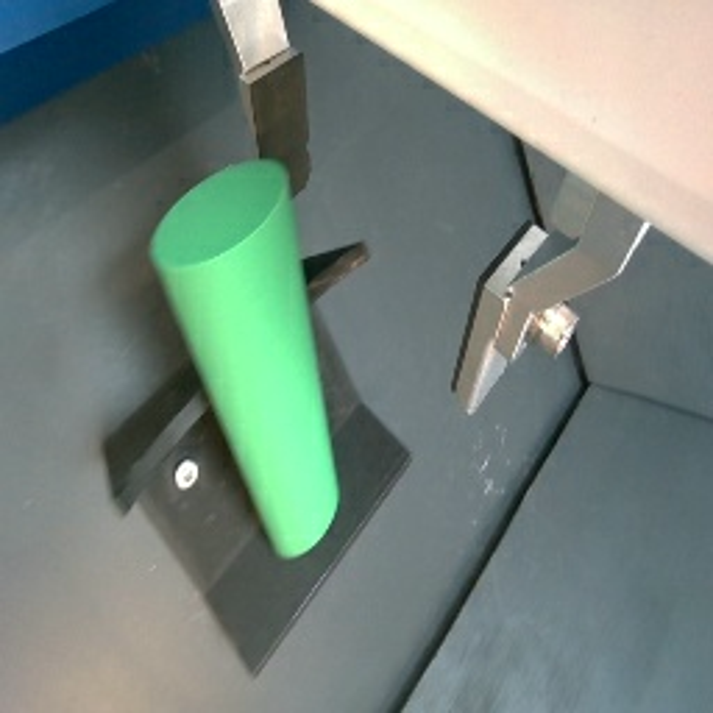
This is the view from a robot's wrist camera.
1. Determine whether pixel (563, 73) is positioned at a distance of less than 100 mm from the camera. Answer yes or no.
yes
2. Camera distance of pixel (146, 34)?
about 195 mm
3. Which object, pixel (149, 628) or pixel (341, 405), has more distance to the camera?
pixel (341, 405)
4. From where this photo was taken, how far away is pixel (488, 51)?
about 76 mm
